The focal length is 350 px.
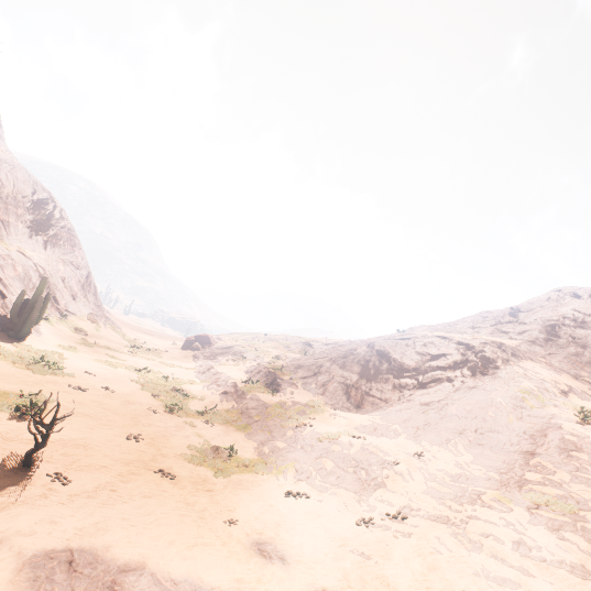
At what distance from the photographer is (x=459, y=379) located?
2090cm

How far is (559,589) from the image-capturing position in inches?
264

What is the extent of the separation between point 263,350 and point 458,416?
90.7 feet

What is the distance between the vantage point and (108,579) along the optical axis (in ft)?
19.2

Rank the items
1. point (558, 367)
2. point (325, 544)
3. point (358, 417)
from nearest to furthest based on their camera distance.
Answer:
point (325, 544) → point (358, 417) → point (558, 367)

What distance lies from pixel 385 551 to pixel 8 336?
75.6 feet

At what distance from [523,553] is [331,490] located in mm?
5702

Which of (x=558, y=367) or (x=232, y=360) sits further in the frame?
(x=232, y=360)

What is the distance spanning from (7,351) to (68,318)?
17.0 m

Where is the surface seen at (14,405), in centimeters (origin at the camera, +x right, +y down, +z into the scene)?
(-965, 383, 1194)

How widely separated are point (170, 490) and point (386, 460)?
26.3 ft

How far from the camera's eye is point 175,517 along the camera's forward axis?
8398 mm

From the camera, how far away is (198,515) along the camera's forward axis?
877cm

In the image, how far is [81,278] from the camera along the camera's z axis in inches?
1494

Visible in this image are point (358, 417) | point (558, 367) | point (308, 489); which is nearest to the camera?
point (308, 489)

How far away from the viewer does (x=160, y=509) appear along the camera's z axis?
8676mm

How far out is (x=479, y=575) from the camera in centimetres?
711

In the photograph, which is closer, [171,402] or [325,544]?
[325,544]

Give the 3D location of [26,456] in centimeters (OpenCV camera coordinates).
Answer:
(-669, 404, 857)

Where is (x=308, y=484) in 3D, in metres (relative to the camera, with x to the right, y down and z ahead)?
(0.48, 6.82, 12.25)

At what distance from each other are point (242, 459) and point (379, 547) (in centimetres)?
752

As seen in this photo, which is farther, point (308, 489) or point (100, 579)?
point (308, 489)

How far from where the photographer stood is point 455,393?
19560 mm
